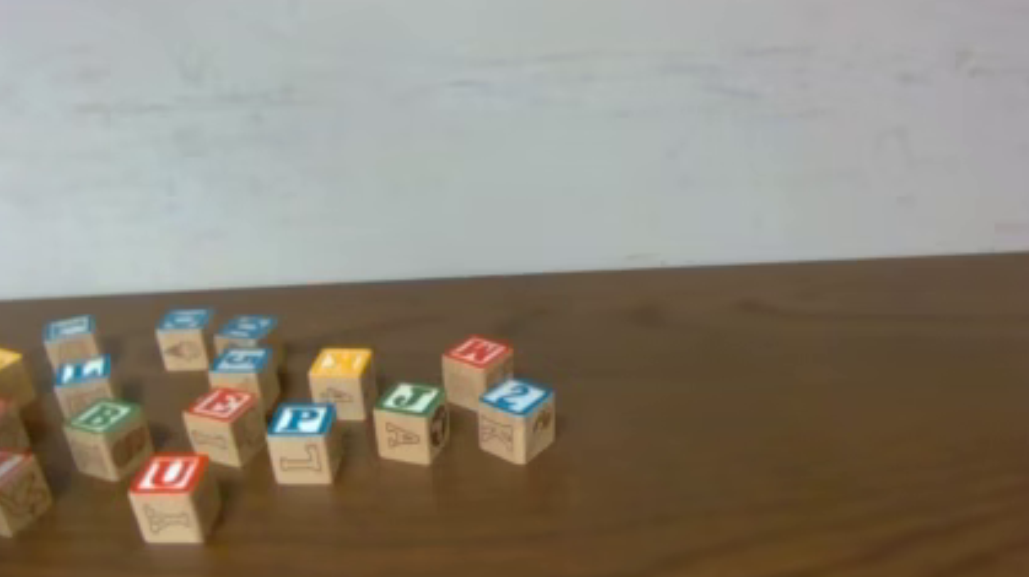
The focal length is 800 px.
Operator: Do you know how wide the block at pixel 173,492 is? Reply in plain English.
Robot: Width-wise, the block at pixel 173,492 comes in at 3.9 centimeters.
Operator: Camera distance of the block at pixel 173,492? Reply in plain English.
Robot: From the lens, the block at pixel 173,492 is about 35.9 centimeters away.
